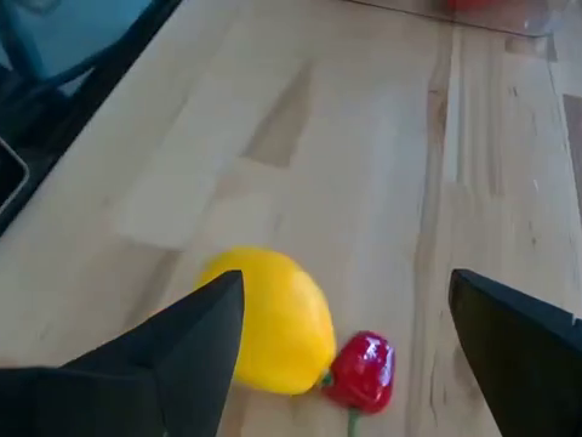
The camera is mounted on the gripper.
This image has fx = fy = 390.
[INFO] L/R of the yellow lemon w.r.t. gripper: left
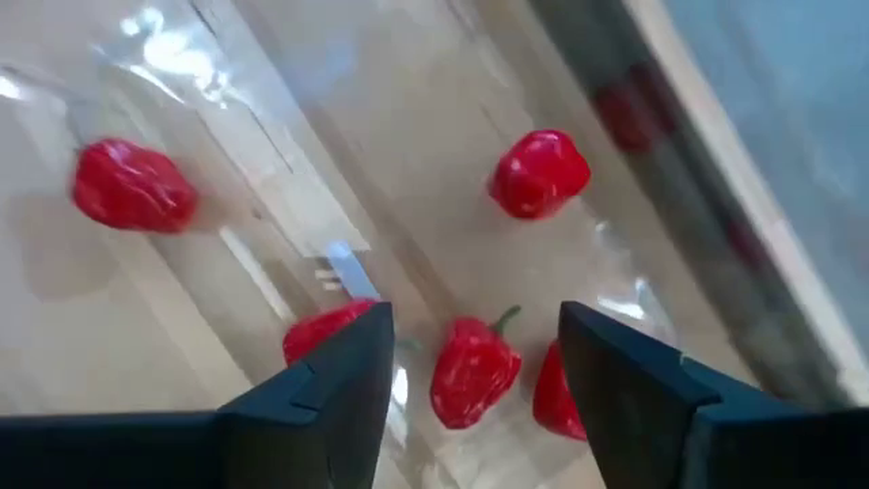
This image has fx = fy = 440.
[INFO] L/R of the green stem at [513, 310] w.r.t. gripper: right
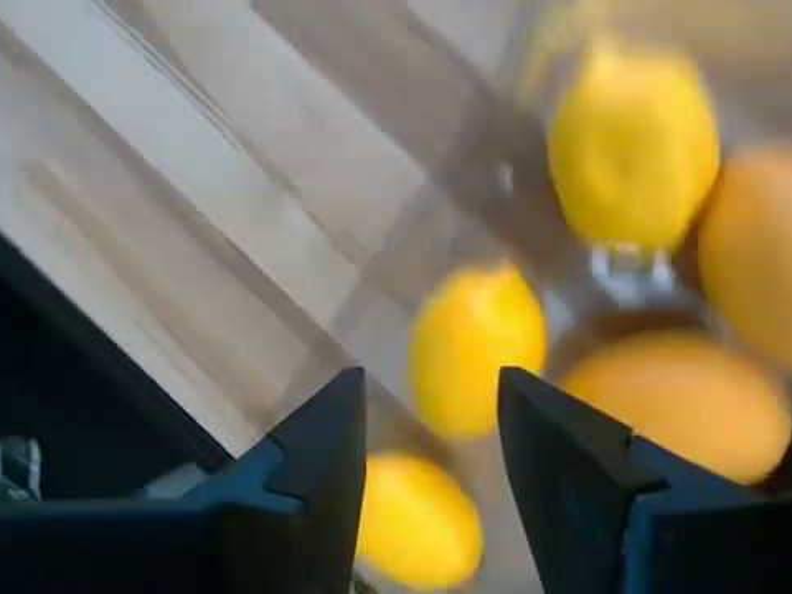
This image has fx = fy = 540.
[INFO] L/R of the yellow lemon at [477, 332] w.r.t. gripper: right
